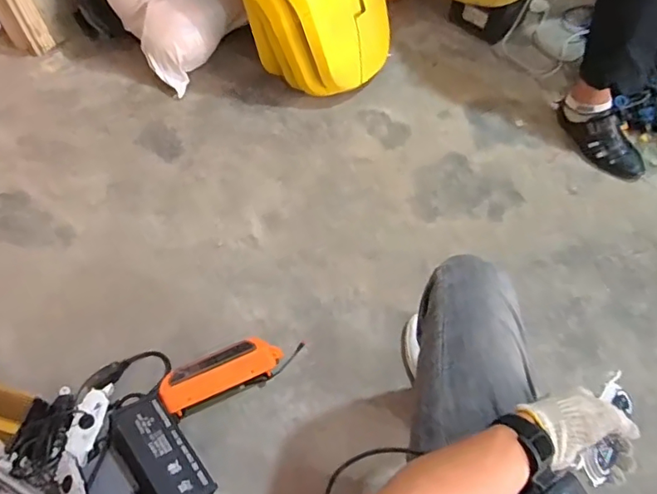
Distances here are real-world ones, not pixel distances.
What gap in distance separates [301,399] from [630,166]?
996mm

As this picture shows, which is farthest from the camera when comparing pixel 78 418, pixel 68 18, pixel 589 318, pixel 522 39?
pixel 522 39

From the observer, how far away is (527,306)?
1.167 meters

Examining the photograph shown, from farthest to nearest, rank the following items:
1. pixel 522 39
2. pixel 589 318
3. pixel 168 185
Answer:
pixel 522 39 > pixel 168 185 > pixel 589 318

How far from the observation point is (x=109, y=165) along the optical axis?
129.5 centimetres

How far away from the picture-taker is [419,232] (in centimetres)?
126.2

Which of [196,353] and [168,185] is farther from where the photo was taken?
[168,185]

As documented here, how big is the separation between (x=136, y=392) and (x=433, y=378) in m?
0.678

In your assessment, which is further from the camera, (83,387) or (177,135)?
(177,135)

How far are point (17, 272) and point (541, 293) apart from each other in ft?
3.834

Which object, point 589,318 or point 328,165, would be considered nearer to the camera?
point 589,318

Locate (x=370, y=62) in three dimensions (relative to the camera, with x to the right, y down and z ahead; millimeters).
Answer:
(115, -509, 1451)

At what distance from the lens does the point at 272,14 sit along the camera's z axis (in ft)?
4.118

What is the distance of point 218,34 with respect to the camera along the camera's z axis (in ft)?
4.666

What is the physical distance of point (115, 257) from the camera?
117.7 centimetres

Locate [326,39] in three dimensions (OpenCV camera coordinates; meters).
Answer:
(-0.006, -0.521, 1.312)

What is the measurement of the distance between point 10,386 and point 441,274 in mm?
856

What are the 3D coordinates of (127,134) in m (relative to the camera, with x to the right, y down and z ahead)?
(-0.527, -0.295, 1.339)

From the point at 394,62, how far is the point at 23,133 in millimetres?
1028

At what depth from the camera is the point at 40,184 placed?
1.259 m

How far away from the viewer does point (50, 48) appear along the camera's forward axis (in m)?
1.511

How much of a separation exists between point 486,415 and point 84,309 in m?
0.874

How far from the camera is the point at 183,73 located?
1449 millimetres
